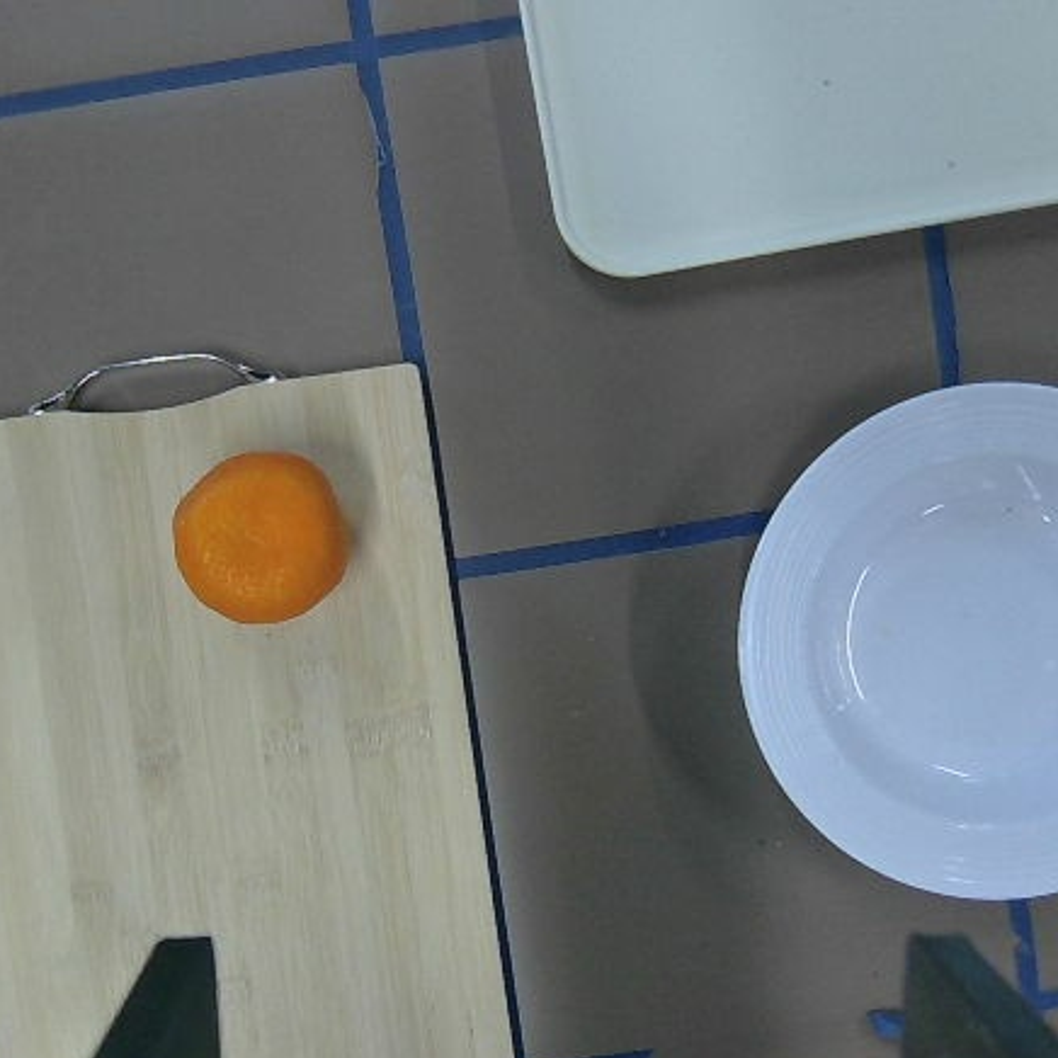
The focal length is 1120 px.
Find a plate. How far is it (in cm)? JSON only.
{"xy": [981, 595], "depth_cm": 51.3}
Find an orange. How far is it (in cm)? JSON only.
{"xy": [263, 539], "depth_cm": 44.7}
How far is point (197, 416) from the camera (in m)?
0.513
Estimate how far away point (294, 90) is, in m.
0.512
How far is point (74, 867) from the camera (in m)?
0.522
